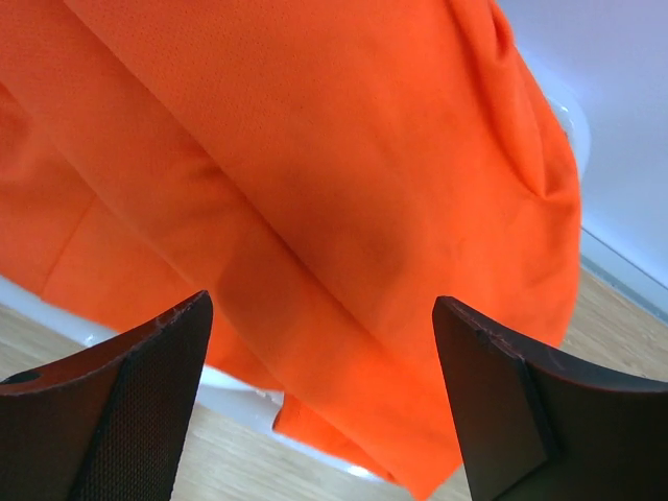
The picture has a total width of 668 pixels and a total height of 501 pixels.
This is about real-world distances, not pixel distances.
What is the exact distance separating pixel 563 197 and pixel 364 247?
0.355ft

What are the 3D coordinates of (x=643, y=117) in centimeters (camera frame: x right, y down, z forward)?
(18.1, -7.9, 23.8)

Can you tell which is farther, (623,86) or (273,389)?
(623,86)

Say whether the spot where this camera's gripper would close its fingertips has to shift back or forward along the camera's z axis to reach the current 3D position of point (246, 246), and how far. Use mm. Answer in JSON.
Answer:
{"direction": "forward", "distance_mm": 19}

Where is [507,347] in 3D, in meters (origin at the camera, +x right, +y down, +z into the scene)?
(0.040, 0.022, 0.094)

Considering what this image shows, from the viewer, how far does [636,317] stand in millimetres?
398

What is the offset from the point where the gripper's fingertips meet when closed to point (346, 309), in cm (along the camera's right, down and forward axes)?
(0.8, 0.7, 3.3)

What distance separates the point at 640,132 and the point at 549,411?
25.2cm

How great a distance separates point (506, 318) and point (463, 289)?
0.031 metres

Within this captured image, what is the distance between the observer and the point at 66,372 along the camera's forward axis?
0.259 feet

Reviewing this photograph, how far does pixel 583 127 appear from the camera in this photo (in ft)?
0.852

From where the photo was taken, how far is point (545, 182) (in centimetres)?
20.2

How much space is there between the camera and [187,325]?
0.405ft

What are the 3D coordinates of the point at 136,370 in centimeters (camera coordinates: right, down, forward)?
(-4.4, 2.6, 9.0)

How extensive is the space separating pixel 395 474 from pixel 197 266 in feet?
0.467

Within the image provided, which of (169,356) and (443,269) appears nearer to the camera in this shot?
(169,356)

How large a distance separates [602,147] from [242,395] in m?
0.284

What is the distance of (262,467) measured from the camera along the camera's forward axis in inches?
12.65

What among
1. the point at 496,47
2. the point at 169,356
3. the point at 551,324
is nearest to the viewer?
the point at 169,356

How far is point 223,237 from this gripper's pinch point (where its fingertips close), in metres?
0.051

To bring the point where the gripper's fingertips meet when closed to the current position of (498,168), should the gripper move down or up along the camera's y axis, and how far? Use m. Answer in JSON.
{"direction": "up", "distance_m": 0.059}

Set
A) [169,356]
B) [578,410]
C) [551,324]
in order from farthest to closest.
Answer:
[551,324]
[169,356]
[578,410]

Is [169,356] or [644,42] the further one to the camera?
[644,42]

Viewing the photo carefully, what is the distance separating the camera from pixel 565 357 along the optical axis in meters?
0.090

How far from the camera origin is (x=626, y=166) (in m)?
0.283

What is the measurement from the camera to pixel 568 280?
0.209m

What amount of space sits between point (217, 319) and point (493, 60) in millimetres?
159
